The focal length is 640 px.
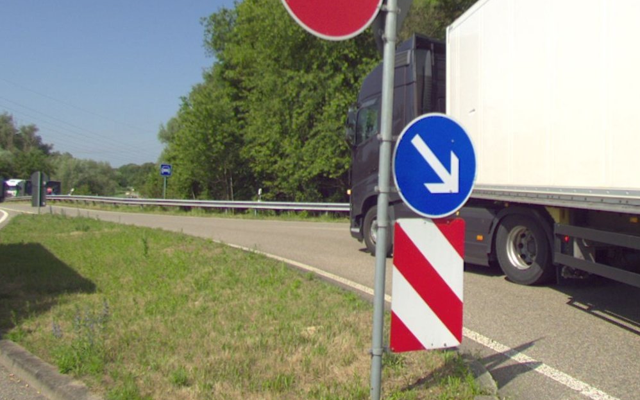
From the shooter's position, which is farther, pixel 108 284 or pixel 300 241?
pixel 300 241

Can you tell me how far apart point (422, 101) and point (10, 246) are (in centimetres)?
932

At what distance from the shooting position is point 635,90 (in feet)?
17.7

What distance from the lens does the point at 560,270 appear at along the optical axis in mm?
8109

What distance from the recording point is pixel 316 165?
3262 cm

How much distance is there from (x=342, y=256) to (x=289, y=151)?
69.9 ft

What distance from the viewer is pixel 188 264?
405 inches

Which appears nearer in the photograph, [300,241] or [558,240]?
[558,240]

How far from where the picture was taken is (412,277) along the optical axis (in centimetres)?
947

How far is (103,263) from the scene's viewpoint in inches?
425

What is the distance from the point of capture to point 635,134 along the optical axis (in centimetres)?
539

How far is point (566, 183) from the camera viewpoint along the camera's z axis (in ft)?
22.5

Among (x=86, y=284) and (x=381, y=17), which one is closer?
(x=381, y=17)

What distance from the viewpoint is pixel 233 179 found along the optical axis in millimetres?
43465

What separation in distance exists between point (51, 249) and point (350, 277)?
23.7 ft

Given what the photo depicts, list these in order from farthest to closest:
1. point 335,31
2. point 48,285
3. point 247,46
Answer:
point 247,46, point 48,285, point 335,31

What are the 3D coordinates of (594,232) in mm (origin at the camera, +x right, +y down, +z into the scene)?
(3226, 375, 7329)

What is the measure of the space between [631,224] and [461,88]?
16.7 ft

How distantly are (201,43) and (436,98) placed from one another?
53.0 meters

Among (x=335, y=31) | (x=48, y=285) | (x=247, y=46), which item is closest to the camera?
(x=335, y=31)

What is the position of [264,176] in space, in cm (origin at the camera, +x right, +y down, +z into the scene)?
(-348, -144, 4085)

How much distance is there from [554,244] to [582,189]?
1.96 m

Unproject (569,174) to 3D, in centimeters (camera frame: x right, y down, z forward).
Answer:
(270, -26, 675)
